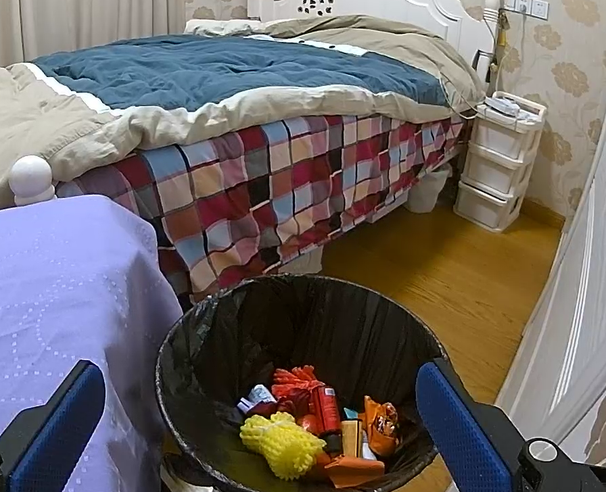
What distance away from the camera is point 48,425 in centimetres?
7.1

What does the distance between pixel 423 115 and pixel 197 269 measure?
3.082 ft

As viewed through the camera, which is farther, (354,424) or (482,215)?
(482,215)

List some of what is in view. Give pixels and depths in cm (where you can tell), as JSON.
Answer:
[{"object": "bed", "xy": [261, 101], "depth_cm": 77.6}, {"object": "trash", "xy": [315, 426]}, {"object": "bin", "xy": [193, 331], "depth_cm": 39.8}]

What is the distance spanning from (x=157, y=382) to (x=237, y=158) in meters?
0.523

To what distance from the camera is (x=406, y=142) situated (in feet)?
4.368

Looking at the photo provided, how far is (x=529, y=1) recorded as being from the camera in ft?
4.940

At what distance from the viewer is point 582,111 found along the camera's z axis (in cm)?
157.5

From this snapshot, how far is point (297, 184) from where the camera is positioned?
93.7 centimetres

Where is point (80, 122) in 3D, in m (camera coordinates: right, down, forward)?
(-0.330, -0.189, 0.543)

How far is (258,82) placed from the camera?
31.71 inches

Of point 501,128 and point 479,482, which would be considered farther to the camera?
point 501,128

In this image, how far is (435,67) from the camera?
1.499m

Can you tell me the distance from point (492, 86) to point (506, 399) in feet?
5.151

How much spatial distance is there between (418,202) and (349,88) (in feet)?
2.993

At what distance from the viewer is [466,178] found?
1774 millimetres

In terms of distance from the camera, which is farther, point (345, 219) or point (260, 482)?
point (345, 219)

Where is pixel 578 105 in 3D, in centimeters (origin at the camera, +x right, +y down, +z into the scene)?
(131.8, -65.9, 157.7)
